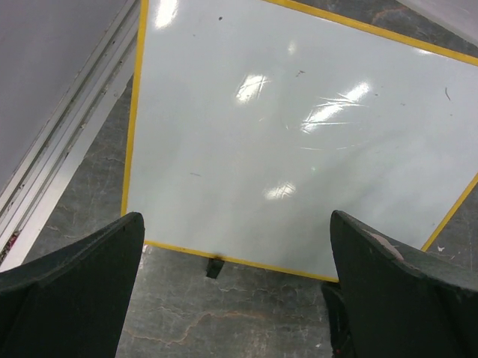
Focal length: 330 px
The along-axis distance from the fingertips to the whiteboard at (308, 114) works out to 12.4 cm.
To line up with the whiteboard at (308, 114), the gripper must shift right.
